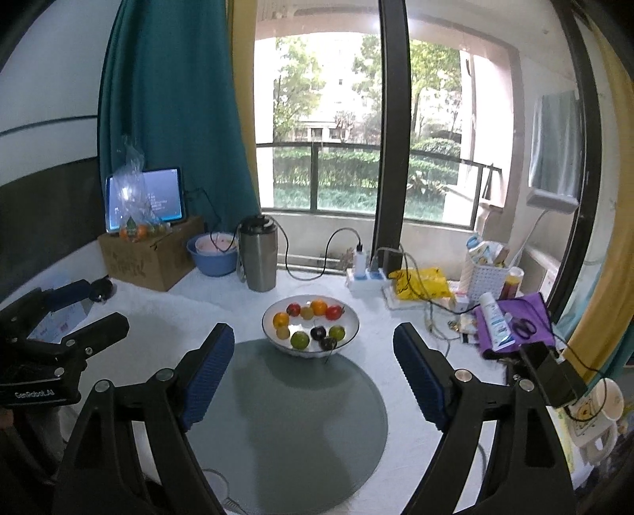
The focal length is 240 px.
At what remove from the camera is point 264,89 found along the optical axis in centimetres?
176.6

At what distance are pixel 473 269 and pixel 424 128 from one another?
1.925 m

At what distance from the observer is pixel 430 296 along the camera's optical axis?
0.488 m

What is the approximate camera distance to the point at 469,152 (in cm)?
181.7

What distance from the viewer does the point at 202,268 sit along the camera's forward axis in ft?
1.962

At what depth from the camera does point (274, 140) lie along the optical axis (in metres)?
1.967

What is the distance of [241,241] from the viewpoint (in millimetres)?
530

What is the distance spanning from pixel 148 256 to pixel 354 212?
1853mm

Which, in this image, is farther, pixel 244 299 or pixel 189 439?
pixel 244 299

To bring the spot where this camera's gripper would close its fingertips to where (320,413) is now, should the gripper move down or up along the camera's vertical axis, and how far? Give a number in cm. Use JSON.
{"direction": "down", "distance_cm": 17.7}

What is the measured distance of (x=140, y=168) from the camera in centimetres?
51.2

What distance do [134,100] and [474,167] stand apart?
8.003 feet

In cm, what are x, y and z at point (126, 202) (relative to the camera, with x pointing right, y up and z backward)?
(-48.5, 14.5, -48.1)

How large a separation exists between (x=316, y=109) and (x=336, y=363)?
201.9 centimetres

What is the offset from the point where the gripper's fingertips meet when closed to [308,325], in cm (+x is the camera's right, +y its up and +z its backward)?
(-1.2, -9.3, -33.3)

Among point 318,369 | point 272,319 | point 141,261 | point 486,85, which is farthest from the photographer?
point 486,85

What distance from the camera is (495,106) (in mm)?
1444

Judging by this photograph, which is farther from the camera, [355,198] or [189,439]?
[355,198]

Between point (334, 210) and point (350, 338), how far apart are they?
185.4 centimetres

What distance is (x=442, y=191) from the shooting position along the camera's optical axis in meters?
1.965

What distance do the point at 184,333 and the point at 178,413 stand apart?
42.1cm

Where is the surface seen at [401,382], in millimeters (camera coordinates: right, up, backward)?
(140, -196, -332)

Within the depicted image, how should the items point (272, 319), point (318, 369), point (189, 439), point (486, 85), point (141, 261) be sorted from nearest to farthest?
point (189, 439) → point (318, 369) → point (272, 319) → point (141, 261) → point (486, 85)

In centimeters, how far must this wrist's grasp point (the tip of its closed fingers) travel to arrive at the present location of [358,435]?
23.5

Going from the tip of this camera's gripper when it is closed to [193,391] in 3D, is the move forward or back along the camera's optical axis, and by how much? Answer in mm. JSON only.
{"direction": "back", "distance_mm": 56}

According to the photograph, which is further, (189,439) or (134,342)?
(134,342)

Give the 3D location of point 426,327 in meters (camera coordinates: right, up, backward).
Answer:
(0.232, -0.143, -0.449)
